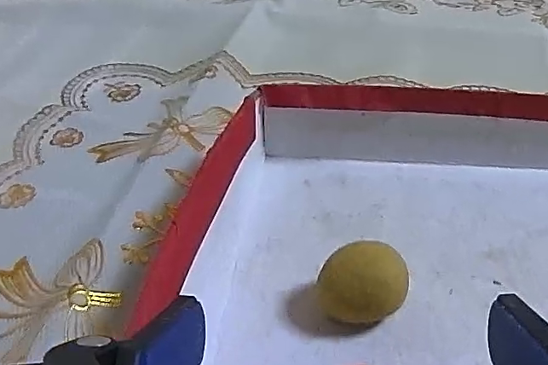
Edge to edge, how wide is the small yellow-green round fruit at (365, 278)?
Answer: 2.9cm
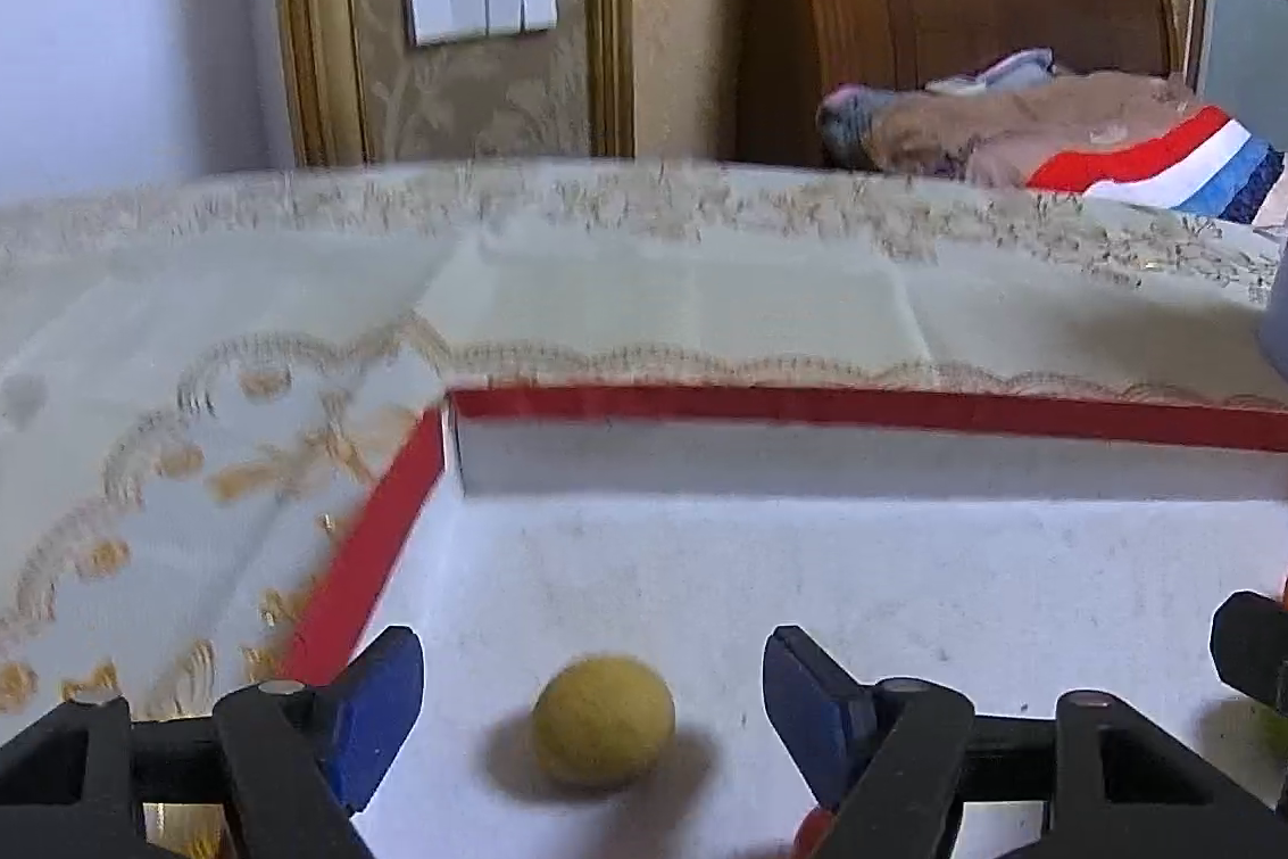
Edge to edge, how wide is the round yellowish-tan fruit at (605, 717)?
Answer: 2.8cm
